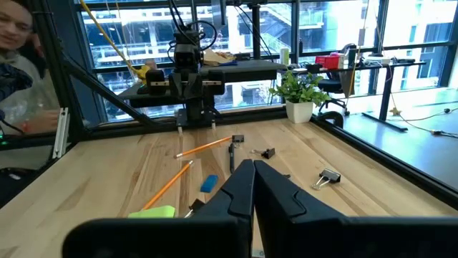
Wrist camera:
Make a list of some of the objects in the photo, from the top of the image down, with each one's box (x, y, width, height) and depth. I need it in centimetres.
1. black office chair: [318, 44, 38, 72]; 345.1 cm
2. red box: [315, 56, 25, 14]; 257.8 cm
3. black desk: [119, 60, 167, 48]; 107.5 cm
4. potted green plant: [269, 71, 62, 52]; 69.2 cm
5. black binder clip: [232, 135, 13, 13]; 64.1 cm
6. black pen: [228, 143, 7, 31]; 58.2 cm
7. black binder clip: [251, 148, 25, 11]; 53.9 cm
8. black binder clip: [311, 169, 30, 21]; 43.7 cm
9. blue eraser: [200, 175, 18, 18]; 45.1 cm

